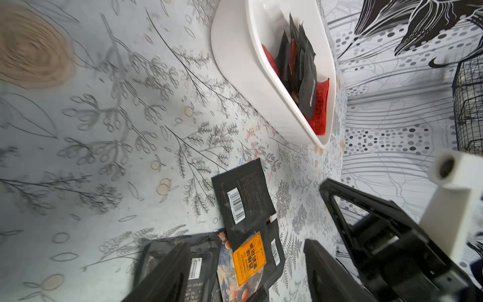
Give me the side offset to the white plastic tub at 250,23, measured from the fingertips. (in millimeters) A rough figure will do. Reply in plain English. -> The lateral shift required before the jaws line up with the white plastic tub at 250,23 is 5 mm right.
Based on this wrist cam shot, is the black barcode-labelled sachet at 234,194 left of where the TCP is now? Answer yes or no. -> yes
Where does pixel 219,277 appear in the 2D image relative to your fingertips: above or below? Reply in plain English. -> In the 2D image, pixel 219,277 is below the fingertips.
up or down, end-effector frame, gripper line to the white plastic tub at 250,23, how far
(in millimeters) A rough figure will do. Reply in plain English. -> The gripper's vertical error to the white plastic tub at 250,23, expressed in its own frame, is 111 mm up.
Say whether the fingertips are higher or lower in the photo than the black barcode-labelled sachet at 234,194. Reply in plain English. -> The fingertips are lower in the photo.
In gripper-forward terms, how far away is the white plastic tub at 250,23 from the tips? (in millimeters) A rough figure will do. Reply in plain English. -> Only counting the approach direction, the white plastic tub at 250,23 is forward of the fingertip plane by 93 mm.
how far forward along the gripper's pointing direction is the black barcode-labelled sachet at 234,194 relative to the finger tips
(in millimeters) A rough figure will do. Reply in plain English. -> To be level with the black barcode-labelled sachet at 234,194, the gripper must still advance 95 mm.
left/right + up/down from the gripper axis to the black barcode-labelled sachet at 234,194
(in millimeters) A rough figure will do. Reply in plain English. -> To line the gripper up with the black barcode-labelled sachet at 234,194 in its own frame, it should move 12 mm left and 44 mm down.
